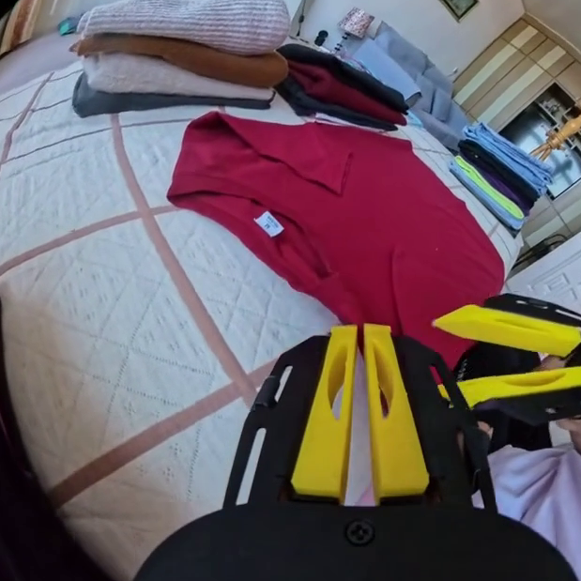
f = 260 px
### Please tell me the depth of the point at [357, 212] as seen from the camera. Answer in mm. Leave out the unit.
360

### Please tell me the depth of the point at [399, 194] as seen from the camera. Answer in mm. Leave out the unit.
457

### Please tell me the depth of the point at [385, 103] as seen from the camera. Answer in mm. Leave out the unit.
562

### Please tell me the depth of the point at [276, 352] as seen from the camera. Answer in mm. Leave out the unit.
208

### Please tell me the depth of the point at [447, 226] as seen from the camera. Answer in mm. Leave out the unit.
478

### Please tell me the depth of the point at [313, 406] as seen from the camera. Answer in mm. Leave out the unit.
79

